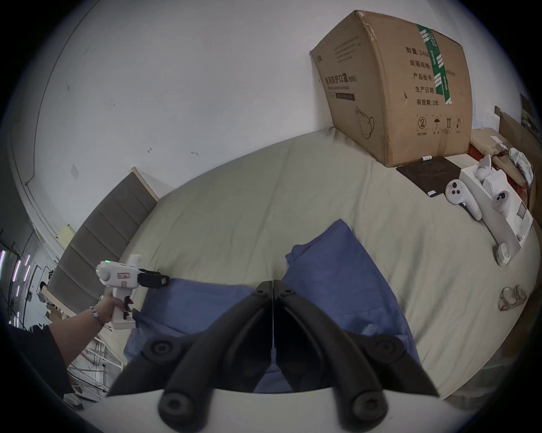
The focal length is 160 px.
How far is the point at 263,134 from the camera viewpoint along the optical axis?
0.921 m

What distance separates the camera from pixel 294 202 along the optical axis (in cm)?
45.3

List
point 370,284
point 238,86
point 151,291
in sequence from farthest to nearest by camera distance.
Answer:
1. point 238,86
2. point 151,291
3. point 370,284

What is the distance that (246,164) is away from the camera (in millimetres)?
848

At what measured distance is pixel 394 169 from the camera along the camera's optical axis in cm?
39.5

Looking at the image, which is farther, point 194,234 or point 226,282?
point 194,234

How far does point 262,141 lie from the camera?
3.122 feet

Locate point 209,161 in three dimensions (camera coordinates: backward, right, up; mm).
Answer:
(-1036, -437, 392)

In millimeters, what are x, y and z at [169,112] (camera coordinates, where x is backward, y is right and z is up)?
(-772, -669, 687)

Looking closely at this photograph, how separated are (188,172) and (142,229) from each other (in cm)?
53.8

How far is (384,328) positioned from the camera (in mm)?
157

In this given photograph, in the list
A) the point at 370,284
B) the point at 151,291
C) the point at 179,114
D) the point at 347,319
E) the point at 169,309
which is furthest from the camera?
the point at 179,114

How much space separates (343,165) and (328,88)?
53.5 cm

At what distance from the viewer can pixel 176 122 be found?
0.824 m

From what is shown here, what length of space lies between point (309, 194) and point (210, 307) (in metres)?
0.391

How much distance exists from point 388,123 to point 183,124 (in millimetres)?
1104

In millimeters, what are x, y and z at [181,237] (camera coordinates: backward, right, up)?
(-552, -343, -81)

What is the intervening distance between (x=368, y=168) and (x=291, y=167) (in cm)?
29.6

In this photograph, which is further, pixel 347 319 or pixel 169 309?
pixel 169 309

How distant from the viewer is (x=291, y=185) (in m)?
0.521

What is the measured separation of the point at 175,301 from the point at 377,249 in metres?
0.493

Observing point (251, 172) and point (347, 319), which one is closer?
point (347, 319)

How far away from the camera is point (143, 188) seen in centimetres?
107.0
